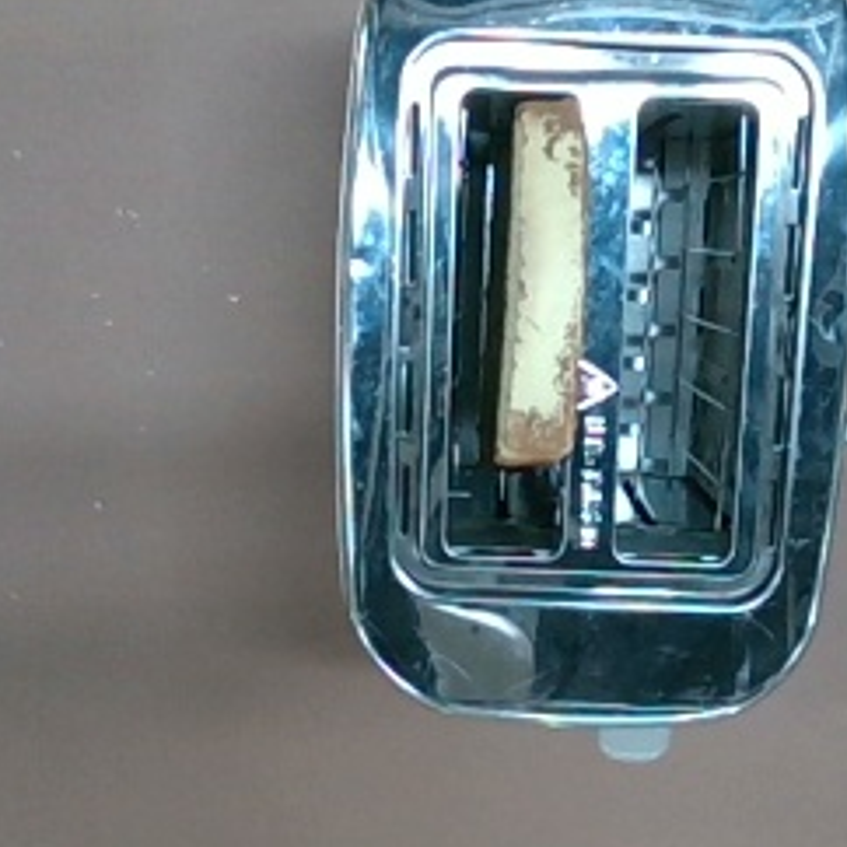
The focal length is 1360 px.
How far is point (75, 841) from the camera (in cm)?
62.4
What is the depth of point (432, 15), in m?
0.388
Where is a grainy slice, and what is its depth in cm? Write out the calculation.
Pixel: (551, 187)
Endpoints: (534, 468), (553, 98)
Apparent size = √((553 − 534)² + (468 − 98)²) = 370 px
Real size ≈ 11.0 cm
Depth = focal length × real size / apparent size = 1360 × 11.0 / 370 = 40.4 cm
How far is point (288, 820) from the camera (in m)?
0.621
